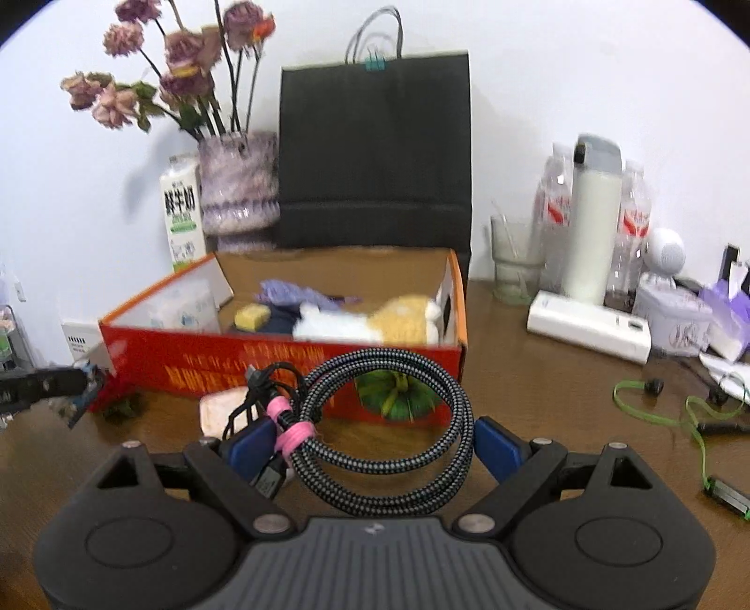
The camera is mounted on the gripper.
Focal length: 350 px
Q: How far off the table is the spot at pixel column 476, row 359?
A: ~0.000 m
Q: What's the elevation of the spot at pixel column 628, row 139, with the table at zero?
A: ~0.268 m
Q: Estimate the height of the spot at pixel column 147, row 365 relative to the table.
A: ~0.035 m
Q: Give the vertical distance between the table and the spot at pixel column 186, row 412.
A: ~0.000 m
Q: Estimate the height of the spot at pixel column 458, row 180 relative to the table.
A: ~0.161 m
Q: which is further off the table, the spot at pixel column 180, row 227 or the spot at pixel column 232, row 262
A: the spot at pixel column 180, row 227
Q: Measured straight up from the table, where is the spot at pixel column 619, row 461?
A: ~0.112 m
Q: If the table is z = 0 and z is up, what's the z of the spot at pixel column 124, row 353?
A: ~0.045 m
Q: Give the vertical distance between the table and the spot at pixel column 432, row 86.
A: ~0.282 m
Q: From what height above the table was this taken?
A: ~0.177 m
